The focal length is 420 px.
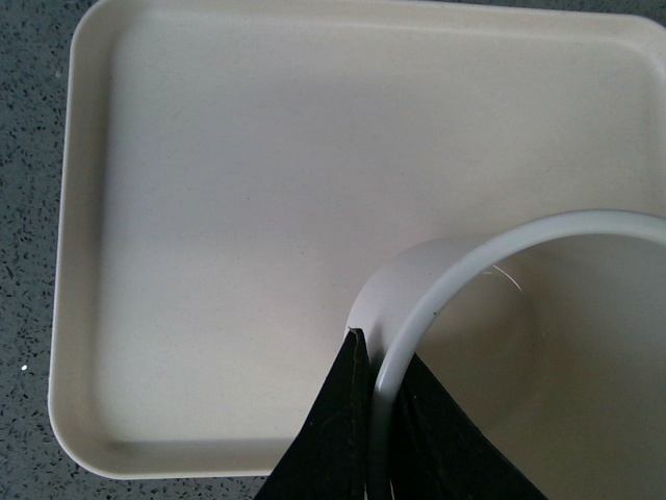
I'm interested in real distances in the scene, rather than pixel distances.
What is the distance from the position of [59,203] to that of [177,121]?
66 millimetres

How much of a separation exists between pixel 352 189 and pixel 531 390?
117 millimetres

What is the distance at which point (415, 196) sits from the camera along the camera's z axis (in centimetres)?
20.5

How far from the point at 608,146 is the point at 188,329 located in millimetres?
232

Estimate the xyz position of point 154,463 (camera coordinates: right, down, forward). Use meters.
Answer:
(-0.076, 0.088, 0.176)

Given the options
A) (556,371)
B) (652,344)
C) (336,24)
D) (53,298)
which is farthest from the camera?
(336,24)

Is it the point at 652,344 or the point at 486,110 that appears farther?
the point at 486,110

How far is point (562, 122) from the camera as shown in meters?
0.22

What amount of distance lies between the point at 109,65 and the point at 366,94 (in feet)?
0.41

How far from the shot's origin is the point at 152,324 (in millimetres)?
188

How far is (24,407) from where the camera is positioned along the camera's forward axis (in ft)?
0.59

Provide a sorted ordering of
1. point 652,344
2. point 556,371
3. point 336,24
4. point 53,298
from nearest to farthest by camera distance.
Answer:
point 652,344
point 556,371
point 53,298
point 336,24

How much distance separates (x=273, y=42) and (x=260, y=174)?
6.9 cm

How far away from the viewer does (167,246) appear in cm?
19.3

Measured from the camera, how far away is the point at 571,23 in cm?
21.8

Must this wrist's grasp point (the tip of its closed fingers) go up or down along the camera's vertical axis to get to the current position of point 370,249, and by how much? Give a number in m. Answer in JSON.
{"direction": "up", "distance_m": 0.025}

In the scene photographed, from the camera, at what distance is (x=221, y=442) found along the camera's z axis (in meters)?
0.18

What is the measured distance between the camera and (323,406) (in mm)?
73

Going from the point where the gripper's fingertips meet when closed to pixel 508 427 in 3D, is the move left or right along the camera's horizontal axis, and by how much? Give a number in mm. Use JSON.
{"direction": "right", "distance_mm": 59}

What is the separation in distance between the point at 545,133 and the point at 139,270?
8.40 inches

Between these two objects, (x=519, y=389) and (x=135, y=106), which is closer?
(x=519, y=389)

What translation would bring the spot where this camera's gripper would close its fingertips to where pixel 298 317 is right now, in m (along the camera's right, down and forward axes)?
(-0.025, 0.007, 0.093)

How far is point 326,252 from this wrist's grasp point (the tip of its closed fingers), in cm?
10.0

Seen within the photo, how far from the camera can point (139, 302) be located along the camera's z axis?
189 millimetres

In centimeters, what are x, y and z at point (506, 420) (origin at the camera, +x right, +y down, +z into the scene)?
(6.9, 6.4, 16.2)

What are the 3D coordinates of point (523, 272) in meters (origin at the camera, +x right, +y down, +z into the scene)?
(0.078, 0.006, 0.167)
